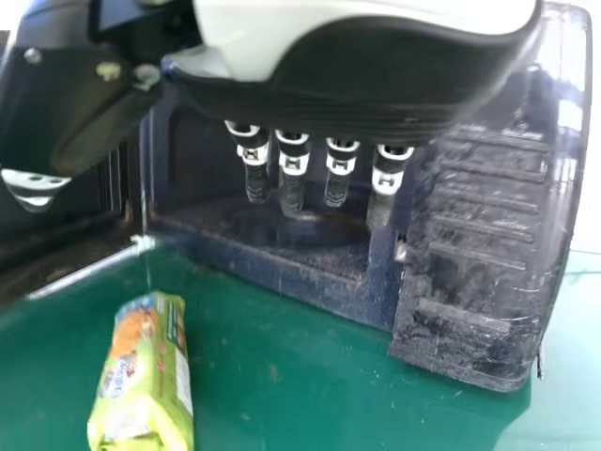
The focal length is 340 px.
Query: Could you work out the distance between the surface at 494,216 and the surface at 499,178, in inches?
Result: Roughly 1 inch in a straight line.
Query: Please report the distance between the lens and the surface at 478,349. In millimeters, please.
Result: I'd say 210 millimeters.
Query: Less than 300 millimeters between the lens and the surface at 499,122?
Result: yes
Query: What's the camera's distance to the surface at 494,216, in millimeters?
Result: Roughly 195 millimeters from the viewpoint.
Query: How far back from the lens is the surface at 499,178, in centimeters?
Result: It's about 19 centimeters away.
